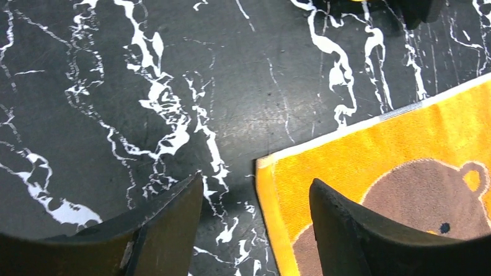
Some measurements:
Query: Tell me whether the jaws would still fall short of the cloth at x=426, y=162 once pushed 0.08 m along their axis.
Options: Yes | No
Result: No
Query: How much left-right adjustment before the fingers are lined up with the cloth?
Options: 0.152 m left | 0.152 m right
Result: 0.152 m right
